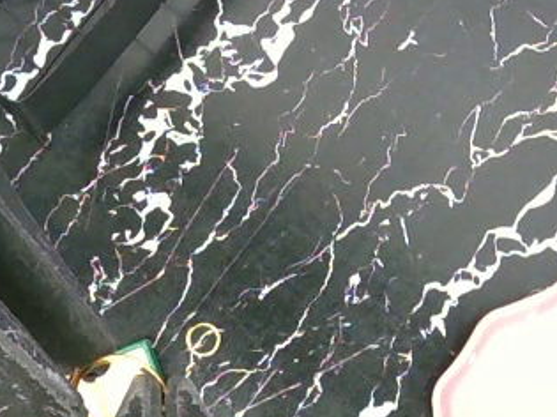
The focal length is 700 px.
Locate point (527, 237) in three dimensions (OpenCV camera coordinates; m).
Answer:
(0.153, 0.020, 0.458)

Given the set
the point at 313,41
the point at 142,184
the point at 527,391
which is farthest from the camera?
the point at 313,41

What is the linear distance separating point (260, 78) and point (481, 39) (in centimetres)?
14.5

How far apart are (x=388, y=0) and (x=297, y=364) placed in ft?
0.819

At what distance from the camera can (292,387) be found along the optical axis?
42.6 cm

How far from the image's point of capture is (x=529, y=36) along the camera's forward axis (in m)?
0.494

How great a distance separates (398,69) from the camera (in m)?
0.484

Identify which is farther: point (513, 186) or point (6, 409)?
point (513, 186)

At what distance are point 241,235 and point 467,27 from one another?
0.665 feet

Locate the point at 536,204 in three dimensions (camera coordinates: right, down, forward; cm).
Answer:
(15.9, -0.1, 46.4)

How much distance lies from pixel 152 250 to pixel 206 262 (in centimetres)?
3.5

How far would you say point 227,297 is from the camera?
0.439 metres

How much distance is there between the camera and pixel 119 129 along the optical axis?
465 millimetres

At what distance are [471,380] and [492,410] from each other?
21 millimetres

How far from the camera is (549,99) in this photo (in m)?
0.483

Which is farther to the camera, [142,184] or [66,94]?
[142,184]

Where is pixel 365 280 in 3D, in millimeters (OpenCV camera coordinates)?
(53, 46, 446)

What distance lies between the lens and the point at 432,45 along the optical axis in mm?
490

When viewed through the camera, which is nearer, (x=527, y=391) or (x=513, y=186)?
(x=527, y=391)

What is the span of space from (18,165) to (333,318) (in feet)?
0.760

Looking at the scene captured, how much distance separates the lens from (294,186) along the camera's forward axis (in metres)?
0.460

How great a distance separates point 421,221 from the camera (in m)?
0.458

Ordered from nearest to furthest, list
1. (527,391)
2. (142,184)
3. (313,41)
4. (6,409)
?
(6,409)
(527,391)
(142,184)
(313,41)
